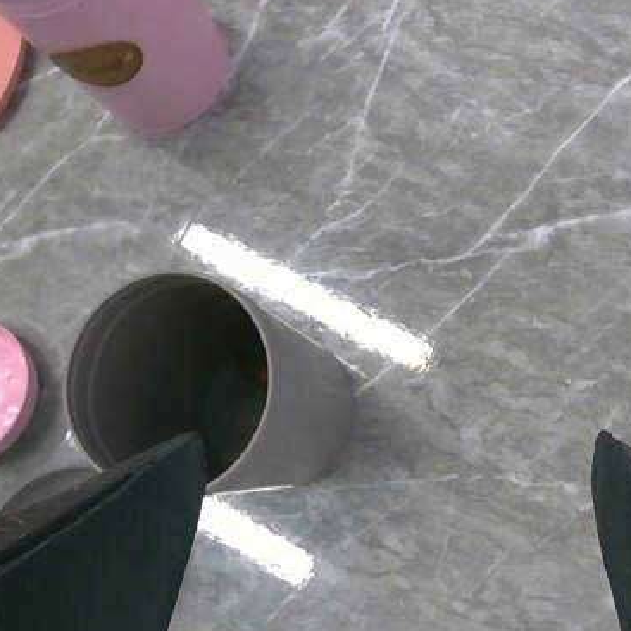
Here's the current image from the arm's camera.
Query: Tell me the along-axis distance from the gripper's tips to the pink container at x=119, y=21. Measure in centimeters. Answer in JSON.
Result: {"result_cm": 33.0}
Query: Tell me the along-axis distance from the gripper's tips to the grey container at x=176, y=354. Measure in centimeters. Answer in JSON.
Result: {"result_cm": 18.0}
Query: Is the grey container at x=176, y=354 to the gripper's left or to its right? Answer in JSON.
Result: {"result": "left"}
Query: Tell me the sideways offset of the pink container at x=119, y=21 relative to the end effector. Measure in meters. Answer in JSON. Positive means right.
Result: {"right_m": -0.174}
